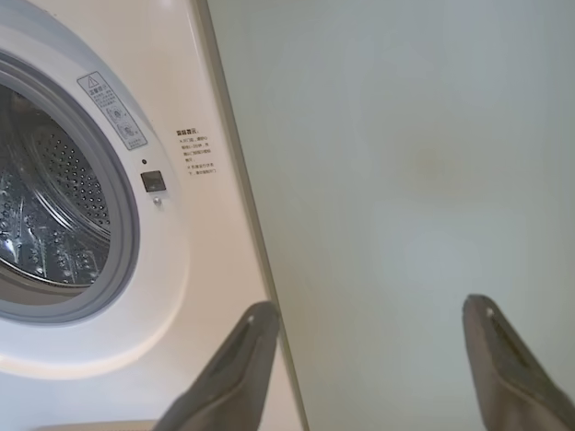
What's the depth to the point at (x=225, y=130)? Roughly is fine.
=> 487 mm
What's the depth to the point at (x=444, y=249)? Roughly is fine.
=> 486 mm
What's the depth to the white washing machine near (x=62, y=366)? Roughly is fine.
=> 677 mm
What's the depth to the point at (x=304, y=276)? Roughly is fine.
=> 532 mm
